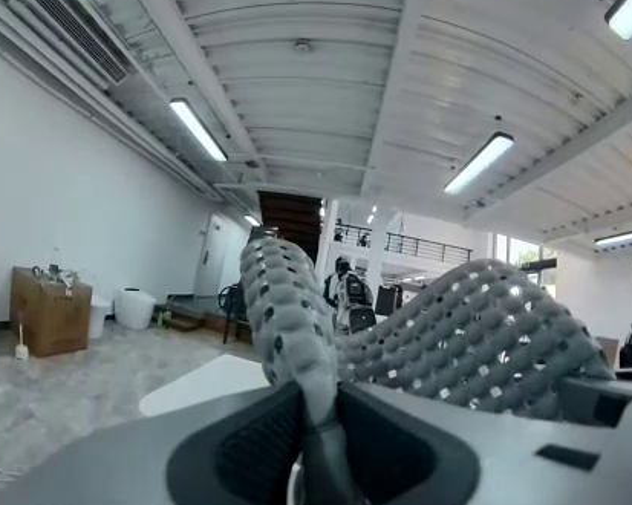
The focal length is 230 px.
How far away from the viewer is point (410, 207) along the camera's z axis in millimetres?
3768

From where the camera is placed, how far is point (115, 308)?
8.825 ft

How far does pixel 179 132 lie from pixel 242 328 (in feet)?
10.01

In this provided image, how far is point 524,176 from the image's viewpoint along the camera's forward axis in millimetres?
2205

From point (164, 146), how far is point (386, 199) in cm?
366.9

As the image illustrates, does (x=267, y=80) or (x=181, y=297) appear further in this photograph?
(x=181, y=297)

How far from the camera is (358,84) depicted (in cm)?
183.6

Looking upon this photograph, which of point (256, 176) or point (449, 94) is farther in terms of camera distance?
point (256, 176)

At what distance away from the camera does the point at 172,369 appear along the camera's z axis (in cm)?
199.4

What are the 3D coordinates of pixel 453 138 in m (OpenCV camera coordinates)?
(1.484, -1.270, 2.172)

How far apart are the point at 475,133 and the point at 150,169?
14.297 ft

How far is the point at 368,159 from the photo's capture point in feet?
9.06

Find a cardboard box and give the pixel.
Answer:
(52,312)

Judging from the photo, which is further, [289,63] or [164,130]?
[164,130]

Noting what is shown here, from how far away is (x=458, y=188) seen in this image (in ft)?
8.40

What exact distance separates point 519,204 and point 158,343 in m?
5.59

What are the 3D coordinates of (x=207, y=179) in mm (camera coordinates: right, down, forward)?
(-1989, -1354, 3971)

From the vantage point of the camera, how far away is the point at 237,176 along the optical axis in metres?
3.92
